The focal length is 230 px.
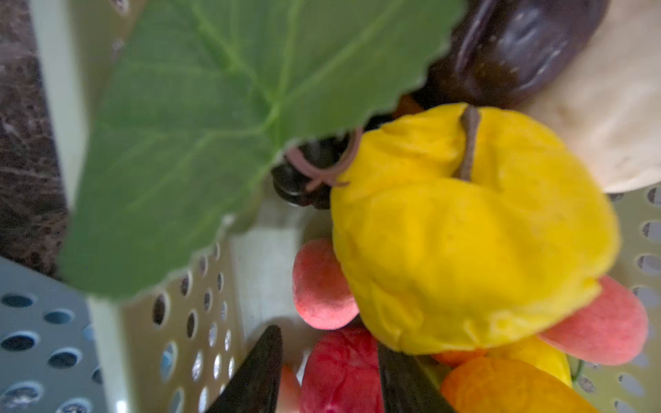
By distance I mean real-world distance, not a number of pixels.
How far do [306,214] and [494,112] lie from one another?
0.097 meters

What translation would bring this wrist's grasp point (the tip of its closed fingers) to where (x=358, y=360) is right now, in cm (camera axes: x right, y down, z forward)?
(1.5, 2.1, 1.9)

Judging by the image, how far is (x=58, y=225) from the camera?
114mm

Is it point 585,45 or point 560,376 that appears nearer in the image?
point 585,45

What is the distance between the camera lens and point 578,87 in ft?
0.242

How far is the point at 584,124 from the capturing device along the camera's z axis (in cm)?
7.6

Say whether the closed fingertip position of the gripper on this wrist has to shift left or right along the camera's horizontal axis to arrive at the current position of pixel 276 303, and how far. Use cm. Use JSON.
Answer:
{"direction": "left", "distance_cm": 3.2}

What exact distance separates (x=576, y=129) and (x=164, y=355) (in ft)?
0.475

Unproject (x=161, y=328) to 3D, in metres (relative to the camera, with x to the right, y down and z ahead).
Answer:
(-0.047, 0.033, 0.065)

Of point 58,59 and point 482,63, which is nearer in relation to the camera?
point 58,59

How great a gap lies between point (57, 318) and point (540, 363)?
21.9cm

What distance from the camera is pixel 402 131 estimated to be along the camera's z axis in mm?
62

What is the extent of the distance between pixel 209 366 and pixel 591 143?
159 millimetres

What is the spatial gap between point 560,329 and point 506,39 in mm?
118

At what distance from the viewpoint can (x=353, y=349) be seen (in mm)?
120

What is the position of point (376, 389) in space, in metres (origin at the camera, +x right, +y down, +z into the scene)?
(0.020, 0.077, 0.102)

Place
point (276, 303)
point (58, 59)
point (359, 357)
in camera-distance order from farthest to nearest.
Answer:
1. point (276, 303)
2. point (359, 357)
3. point (58, 59)

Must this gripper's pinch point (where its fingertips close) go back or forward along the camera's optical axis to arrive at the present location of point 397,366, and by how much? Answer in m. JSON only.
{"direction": "back", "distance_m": 0.025}

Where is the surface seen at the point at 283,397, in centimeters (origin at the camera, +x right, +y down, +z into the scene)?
(-2.5, 9.5, 12.1)

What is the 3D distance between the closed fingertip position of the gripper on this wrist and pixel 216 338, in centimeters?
5.1

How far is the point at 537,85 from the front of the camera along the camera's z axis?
0.068 meters

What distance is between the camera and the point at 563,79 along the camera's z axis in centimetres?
7.5

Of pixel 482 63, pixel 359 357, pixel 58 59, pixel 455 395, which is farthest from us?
pixel 359 357

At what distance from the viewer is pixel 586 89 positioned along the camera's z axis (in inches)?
2.88

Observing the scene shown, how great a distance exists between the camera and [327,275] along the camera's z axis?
108mm

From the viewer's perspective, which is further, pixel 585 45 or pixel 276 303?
pixel 276 303
